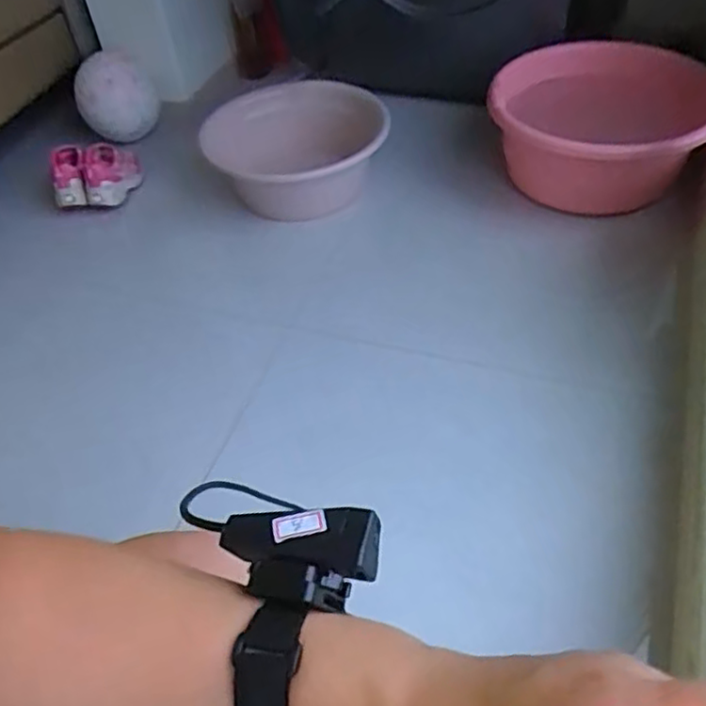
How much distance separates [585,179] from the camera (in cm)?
134.0

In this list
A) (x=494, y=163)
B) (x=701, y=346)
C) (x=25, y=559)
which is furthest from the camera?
(x=494, y=163)

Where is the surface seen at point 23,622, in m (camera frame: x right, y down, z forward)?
(-0.141, 0.115, 0.268)

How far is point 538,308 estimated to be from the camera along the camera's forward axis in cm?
132.2

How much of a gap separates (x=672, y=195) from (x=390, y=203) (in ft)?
1.918

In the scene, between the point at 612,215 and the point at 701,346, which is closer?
the point at 701,346

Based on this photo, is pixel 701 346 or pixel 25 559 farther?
pixel 701 346

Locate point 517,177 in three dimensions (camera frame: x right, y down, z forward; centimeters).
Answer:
(34.6, -36.8, 140.3)

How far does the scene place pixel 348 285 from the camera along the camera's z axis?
1390mm

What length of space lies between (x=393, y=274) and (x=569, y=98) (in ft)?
2.041

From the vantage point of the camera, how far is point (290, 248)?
1408mm

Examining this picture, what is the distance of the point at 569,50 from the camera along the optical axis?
1.524 meters

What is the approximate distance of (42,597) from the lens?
277mm

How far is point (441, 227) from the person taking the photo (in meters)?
1.444

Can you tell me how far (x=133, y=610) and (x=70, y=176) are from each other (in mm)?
1322

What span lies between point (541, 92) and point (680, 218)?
17.61 inches

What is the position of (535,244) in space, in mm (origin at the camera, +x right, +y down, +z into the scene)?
(395, -234, 1430)

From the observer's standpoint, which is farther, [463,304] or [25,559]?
[463,304]

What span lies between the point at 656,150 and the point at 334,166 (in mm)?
628

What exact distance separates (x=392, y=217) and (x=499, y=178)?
10.40 inches

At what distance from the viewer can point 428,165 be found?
147.5 cm

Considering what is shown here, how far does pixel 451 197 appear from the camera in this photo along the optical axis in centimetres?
146.4

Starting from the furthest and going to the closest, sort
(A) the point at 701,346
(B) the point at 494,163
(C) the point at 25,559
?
(B) the point at 494,163 > (A) the point at 701,346 > (C) the point at 25,559
